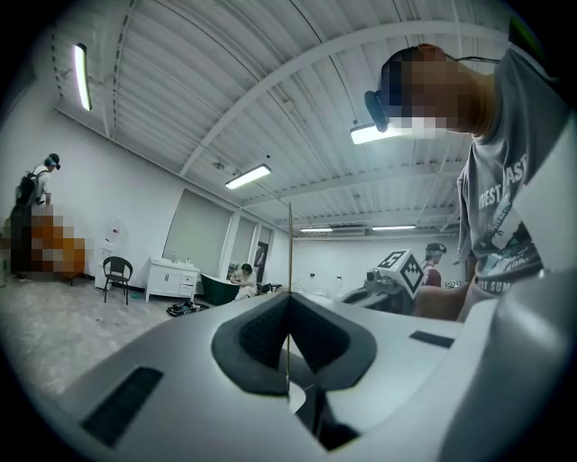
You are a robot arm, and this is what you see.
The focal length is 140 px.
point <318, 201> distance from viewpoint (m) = 3.32
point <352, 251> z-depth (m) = 4.73
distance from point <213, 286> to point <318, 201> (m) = 3.18
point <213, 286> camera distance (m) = 2.66
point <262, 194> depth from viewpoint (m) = 3.41
